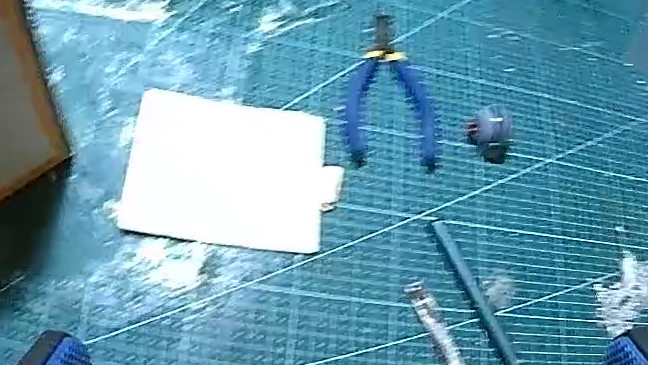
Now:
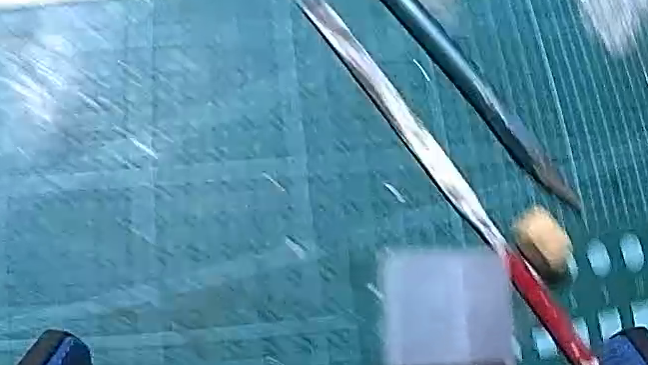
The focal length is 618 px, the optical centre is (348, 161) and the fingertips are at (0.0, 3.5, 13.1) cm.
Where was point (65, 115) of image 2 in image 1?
[229, 332]
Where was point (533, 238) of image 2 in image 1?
out of view
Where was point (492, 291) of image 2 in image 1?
out of view
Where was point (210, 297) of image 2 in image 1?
out of view
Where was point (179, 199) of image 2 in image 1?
out of view
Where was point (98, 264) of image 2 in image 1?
out of view
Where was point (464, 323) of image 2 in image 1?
out of view
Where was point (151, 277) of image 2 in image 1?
out of view
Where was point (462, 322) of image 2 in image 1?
out of view
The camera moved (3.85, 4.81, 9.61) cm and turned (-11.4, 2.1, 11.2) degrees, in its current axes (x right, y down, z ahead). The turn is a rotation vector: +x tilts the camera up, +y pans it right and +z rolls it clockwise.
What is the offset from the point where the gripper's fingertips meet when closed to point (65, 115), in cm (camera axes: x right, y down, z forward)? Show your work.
Match in image 1: (229, 332)
Lens distortion: too large to triangulate
Estimated depth ≈ 17.6 cm
Right of the camera ≈ -8.7 cm
Down from the camera ≈ -1.4 cm
From the fingertips = (right, down, depth) - fingertips = (-8.7, -1.4, 17.6) - (0.0, 3.5, 13.1) = (-8.7, -4.9, 4.5) cm
Would the fingertips close on that exact spot? no
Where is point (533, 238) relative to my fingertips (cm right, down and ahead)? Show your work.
Match in image 1: out of view, so can't triangulate
Estimated depth ≈ 18.3 cm
Right of the camera ≈ 5.7 cm
Down from the camera ≈ 2.4 cm
From the fingertips = (right, down, depth) - fingertips = (5.7, 2.4, 18.3) - (0.0, 3.5, 13.1) = (5.7, -1.1, 5.2) cm
Would the fingertips close on that exact spot? no
